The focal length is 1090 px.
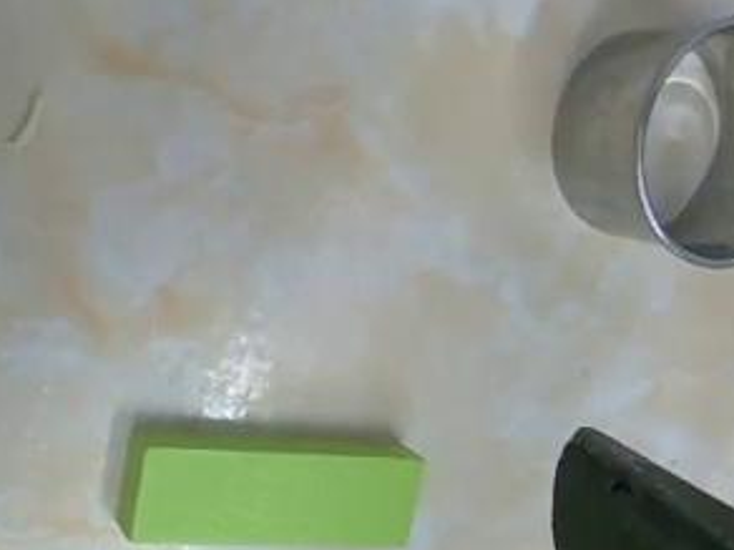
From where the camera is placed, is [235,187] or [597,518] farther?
[235,187]

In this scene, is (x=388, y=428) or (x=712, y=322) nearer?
(x=388, y=428)

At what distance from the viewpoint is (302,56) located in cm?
25.7

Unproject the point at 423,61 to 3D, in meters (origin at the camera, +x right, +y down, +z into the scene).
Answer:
(0.013, -0.052, 0.271)

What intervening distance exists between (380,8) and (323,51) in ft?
0.059

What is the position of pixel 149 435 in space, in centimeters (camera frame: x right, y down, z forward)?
(-5.2, 3.8, 25.1)

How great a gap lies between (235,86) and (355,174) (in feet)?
0.124

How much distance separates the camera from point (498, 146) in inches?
11.23

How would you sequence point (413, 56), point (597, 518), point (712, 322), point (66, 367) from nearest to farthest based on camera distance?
1. point (597, 518)
2. point (66, 367)
3. point (413, 56)
4. point (712, 322)

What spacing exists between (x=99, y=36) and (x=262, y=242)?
0.061 meters

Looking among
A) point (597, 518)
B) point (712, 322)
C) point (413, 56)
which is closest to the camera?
point (597, 518)

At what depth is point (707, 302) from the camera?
327 mm

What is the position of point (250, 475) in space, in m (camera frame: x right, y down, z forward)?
(-0.029, 0.048, 0.258)

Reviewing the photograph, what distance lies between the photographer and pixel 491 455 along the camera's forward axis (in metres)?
0.303

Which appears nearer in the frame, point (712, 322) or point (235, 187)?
point (235, 187)

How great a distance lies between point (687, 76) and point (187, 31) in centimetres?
13.9

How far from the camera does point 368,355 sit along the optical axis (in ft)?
0.917

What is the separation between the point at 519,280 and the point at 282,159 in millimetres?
76

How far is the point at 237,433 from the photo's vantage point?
0.873ft

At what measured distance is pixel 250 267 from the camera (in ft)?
0.854

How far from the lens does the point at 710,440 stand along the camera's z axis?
33.8 cm

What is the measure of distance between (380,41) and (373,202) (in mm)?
39

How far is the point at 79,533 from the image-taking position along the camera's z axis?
0.252 metres
